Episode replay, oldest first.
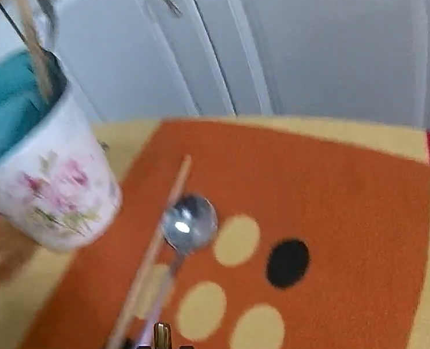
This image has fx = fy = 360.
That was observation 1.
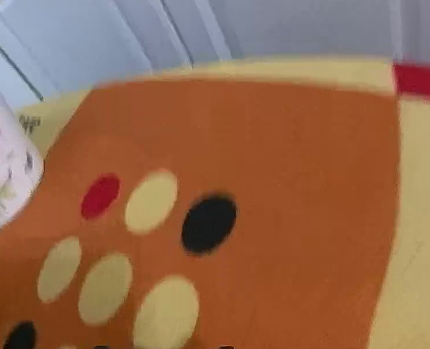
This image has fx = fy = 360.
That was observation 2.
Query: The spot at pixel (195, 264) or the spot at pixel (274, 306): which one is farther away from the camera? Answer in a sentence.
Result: Between the spot at pixel (195, 264) and the spot at pixel (274, 306), the object deeper in the scene is the spot at pixel (195, 264).
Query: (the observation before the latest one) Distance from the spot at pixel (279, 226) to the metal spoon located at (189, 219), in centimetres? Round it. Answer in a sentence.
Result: The distance of the metal spoon located at (189, 219) from the spot at pixel (279, 226) is about 6 cm.
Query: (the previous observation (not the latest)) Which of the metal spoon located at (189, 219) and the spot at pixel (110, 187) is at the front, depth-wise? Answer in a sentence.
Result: Of the metal spoon located at (189, 219) and the spot at pixel (110, 187), the one in front from the camera's view is the metal spoon located at (189, 219).
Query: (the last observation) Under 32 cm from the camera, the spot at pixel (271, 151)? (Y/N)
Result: Y
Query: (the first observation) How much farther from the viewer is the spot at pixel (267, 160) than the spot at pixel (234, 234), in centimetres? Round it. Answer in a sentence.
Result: Relative to the spot at pixel (234, 234), the spot at pixel (267, 160) is further back by 4 cm.
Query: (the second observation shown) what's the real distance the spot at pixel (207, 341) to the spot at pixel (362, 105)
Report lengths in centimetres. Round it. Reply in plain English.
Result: Straight-line distance, the spot at pixel (207, 341) to the spot at pixel (362, 105): 16 cm.
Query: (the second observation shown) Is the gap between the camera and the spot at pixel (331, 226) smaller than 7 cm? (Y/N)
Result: N
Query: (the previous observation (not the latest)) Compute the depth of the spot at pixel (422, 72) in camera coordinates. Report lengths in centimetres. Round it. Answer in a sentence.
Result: Seen from the camera, the spot at pixel (422, 72) lies at a depth of 48 cm.
